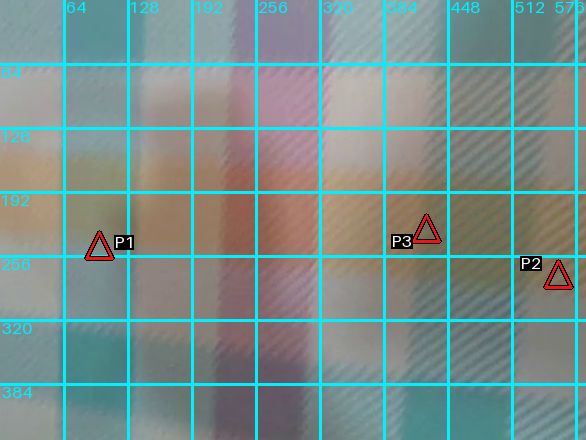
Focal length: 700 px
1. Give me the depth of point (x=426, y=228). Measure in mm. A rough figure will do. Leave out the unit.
615
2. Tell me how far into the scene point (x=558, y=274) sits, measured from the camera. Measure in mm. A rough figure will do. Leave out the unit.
595
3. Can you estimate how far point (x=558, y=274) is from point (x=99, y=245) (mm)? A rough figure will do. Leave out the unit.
415
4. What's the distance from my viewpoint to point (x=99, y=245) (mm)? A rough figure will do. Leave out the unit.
684
